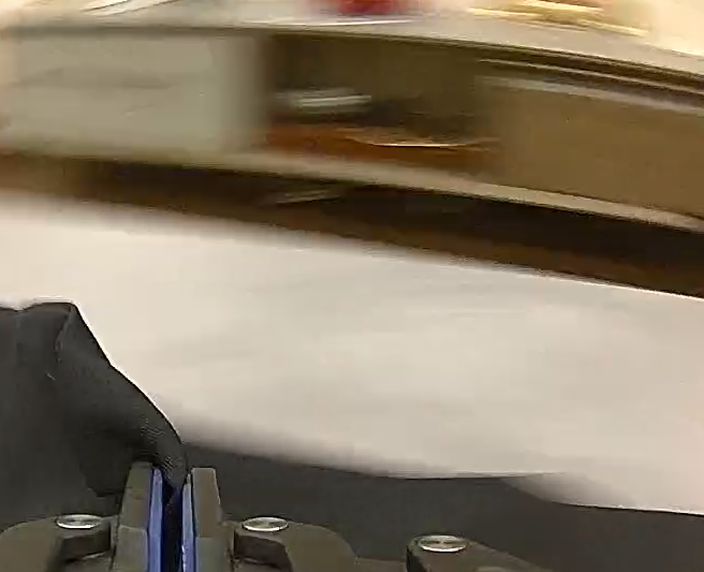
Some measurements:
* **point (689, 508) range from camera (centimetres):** 35
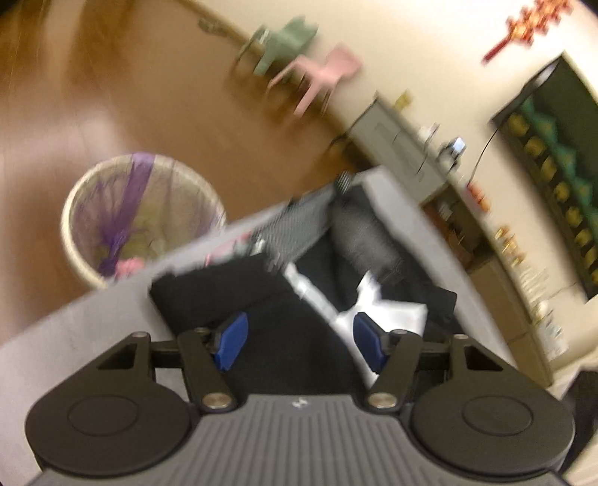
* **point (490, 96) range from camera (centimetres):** 124
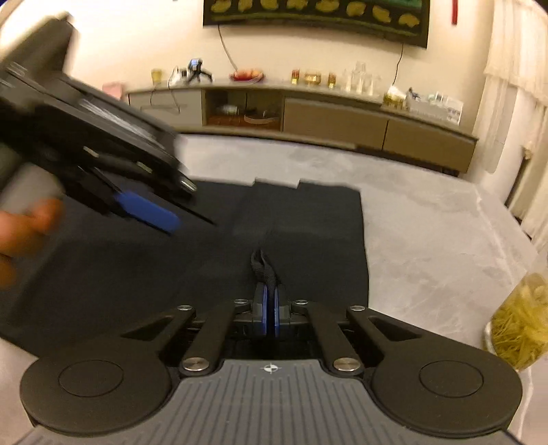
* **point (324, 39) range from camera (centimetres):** 126
